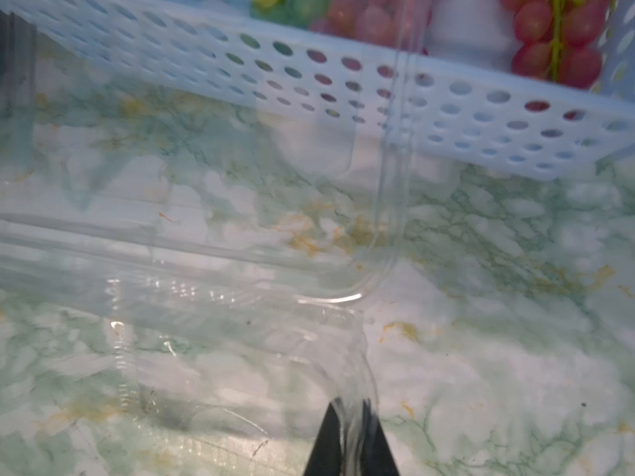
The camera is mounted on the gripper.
Compared to the basket at column 489, row 117, is the lid at column 87, row 153 more to the left or to the right in this photo?
a: left b: right
=> a
To end up at the lid at column 87, row 153, does the basket at column 489, row 117 have to move farther from the camera or closer to it?
a: farther b: closer
=> a
